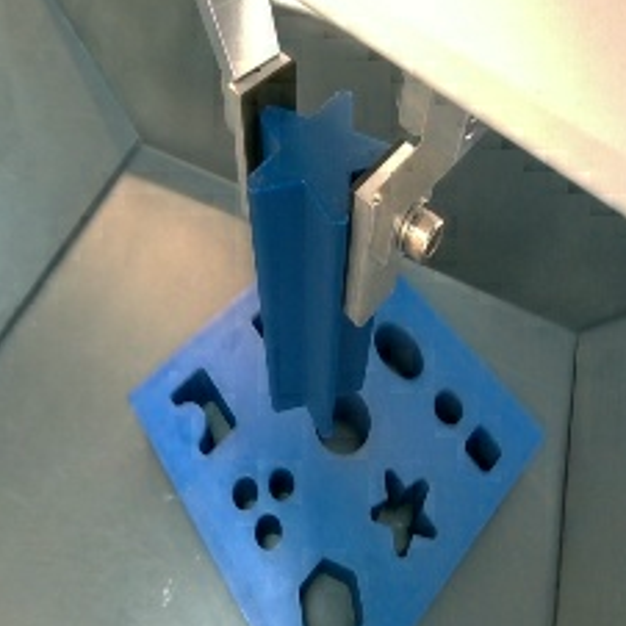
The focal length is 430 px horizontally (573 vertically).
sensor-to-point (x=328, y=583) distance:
32.6 cm
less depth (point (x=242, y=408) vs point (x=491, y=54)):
point (x=491, y=54)
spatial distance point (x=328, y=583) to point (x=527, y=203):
28.4 cm
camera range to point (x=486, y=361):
40.9 cm
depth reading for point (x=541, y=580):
33.3 cm
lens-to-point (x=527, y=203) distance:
37.2 cm
